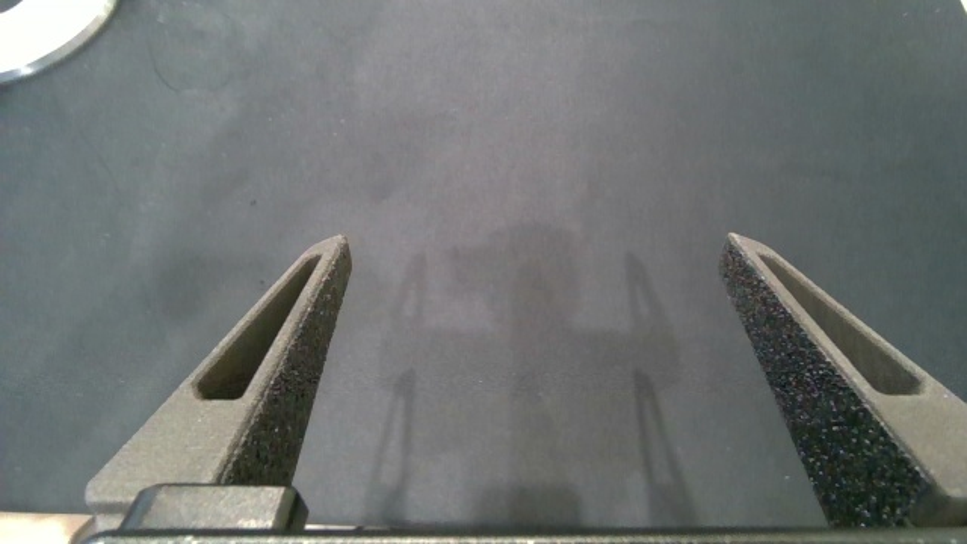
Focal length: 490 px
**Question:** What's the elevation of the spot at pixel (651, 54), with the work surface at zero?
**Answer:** around 0.00 m

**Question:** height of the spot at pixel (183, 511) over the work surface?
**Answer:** around 0.15 m

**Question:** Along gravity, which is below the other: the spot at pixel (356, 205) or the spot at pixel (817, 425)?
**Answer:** the spot at pixel (356, 205)

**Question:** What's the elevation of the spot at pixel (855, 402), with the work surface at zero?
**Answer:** around 0.13 m

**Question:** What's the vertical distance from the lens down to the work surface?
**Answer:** around 0.21 m

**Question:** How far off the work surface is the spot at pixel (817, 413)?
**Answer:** around 0.12 m

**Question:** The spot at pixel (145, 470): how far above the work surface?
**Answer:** around 0.14 m

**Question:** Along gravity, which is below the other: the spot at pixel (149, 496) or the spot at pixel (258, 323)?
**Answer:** the spot at pixel (258, 323)

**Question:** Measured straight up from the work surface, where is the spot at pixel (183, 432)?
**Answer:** around 0.14 m

